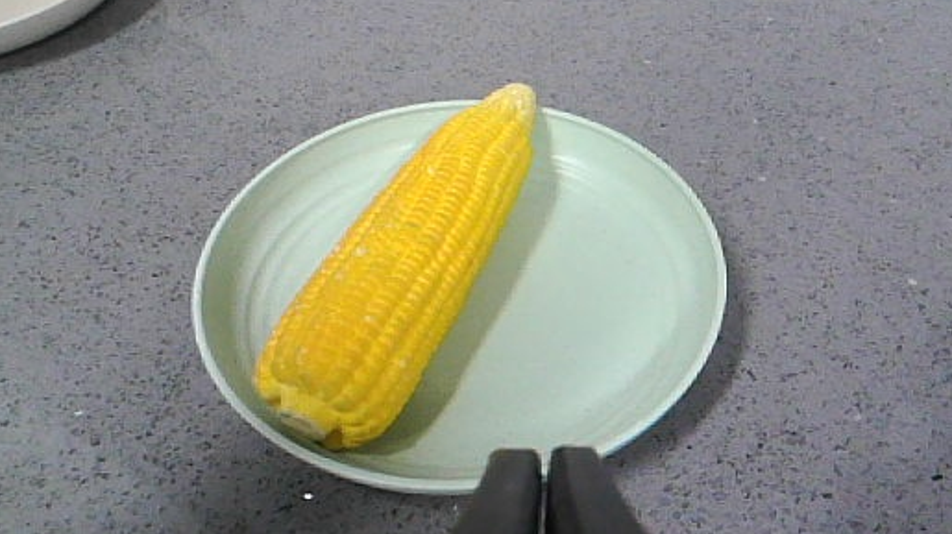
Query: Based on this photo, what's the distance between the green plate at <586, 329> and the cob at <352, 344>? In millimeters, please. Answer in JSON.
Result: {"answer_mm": 84}
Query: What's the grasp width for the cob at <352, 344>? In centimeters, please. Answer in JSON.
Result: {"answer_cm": 4.6}
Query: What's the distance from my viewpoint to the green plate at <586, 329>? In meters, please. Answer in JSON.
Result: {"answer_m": 0.323}
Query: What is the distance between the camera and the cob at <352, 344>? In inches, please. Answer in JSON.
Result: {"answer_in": 11.2}
